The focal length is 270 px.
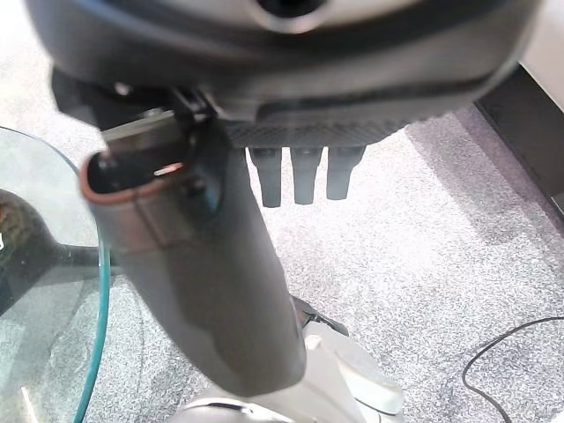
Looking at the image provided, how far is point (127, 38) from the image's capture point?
0.042 meters

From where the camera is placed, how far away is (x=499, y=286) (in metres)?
0.509

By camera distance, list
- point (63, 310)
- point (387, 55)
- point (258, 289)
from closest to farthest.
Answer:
point (387, 55) → point (258, 289) → point (63, 310)

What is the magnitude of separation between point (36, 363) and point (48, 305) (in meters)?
0.123

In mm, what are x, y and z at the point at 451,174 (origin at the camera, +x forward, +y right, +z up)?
(571, 366, 96)

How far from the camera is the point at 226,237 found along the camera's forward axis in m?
0.066

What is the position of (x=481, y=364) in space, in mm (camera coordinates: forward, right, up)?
(483, 366, -265)

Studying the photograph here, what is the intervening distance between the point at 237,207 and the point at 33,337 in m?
0.792

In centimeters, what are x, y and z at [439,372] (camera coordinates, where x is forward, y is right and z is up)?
(48.5, 28.9, -28.0)

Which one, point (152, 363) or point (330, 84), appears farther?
point (152, 363)

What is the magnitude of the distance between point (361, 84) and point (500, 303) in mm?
631

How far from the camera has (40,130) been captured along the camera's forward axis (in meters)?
0.711

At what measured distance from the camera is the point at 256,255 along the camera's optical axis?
0.075 metres

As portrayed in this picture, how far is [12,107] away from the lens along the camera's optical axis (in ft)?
2.405

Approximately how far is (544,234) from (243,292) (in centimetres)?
69.6

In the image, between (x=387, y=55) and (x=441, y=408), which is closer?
(x=387, y=55)

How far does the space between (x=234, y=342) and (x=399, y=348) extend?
1.734 ft

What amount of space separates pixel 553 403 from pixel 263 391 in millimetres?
664

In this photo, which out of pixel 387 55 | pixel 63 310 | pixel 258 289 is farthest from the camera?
pixel 63 310

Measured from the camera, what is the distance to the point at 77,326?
1.899 feet

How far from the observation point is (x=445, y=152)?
1.922 ft

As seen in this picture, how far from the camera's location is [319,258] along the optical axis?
0.554 meters
